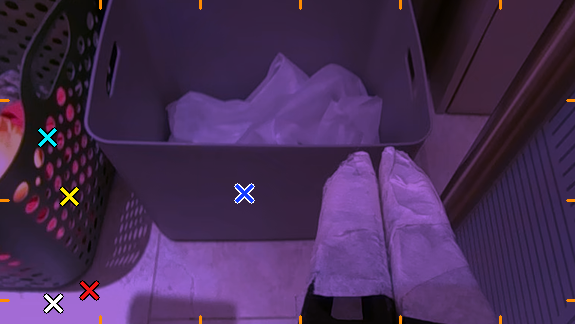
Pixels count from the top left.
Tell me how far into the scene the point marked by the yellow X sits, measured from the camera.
roughly 24.1 in
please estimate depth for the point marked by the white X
roughly 27.5 in
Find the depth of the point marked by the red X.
roughly 28.0 in
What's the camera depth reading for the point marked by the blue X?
roughly 23.4 in
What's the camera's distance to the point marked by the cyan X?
roughly 21.2 in
